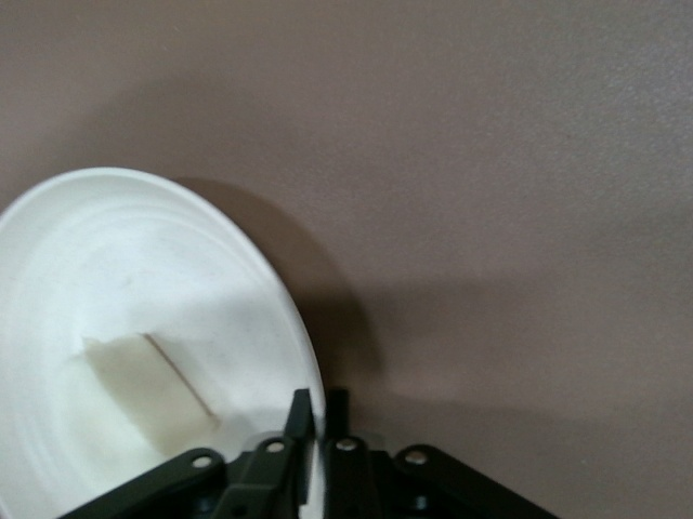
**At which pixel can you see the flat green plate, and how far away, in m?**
There isn't a flat green plate in this view.

